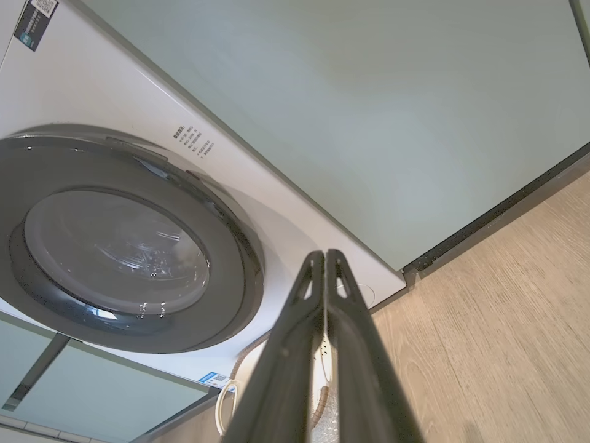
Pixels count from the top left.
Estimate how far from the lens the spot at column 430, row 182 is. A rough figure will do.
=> The spot at column 430, row 182 sits about 46 cm away.
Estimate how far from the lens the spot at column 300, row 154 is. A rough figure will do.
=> The spot at column 300, row 154 sits about 43 cm away.
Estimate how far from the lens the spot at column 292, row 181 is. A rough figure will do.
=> The spot at column 292, row 181 sits about 46 cm away.
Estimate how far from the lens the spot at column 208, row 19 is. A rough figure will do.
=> The spot at column 208, row 19 sits about 34 cm away.
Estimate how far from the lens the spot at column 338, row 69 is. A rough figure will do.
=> The spot at column 338, row 69 sits about 37 cm away.
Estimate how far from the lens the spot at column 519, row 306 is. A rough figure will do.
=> The spot at column 519, row 306 sits about 44 cm away.
